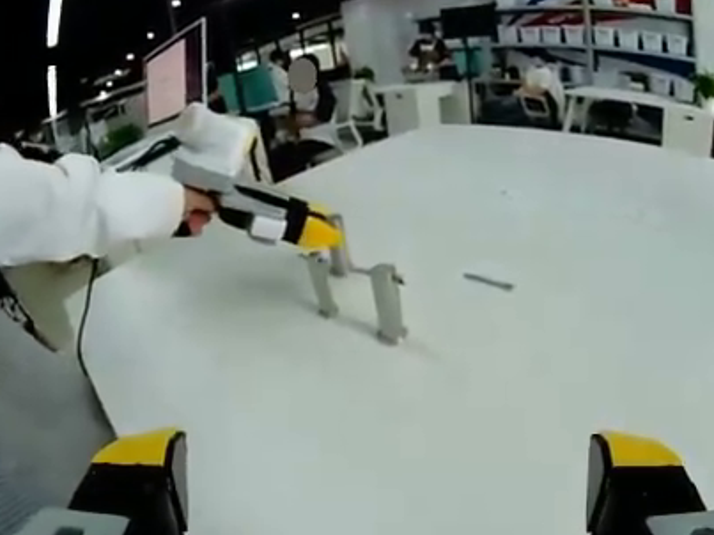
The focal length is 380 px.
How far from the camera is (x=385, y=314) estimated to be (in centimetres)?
29.3

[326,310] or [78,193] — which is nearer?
[78,193]

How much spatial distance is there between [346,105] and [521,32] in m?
3.433

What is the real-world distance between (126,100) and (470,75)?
15.573 ft

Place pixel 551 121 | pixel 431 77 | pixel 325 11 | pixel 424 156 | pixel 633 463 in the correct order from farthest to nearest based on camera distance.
1. pixel 325 11
2. pixel 431 77
3. pixel 551 121
4. pixel 424 156
5. pixel 633 463

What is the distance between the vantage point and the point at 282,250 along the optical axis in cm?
49.8

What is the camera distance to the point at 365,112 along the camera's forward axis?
349.1 centimetres

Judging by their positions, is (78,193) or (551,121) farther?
(551,121)

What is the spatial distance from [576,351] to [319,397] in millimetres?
201

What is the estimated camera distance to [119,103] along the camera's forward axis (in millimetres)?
4381

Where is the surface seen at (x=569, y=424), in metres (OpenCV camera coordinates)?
(0.136, 0.101, 0.199)

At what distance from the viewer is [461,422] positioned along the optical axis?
22.3cm

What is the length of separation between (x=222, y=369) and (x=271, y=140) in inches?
98.27

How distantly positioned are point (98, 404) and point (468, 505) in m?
0.345

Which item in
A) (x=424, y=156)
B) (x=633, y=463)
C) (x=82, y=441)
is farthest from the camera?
(x=424, y=156)

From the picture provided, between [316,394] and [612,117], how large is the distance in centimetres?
434.5

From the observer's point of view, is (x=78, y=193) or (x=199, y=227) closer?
(x=78, y=193)

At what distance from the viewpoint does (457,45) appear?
3647mm

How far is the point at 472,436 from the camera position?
21.1 centimetres

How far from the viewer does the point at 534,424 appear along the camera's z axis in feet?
0.681

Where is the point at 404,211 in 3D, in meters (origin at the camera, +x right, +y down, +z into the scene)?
(0.071, -0.083, 0.549)

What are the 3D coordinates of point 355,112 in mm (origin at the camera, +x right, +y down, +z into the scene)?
(-21, -1395, 3187)

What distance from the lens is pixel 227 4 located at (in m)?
1.668
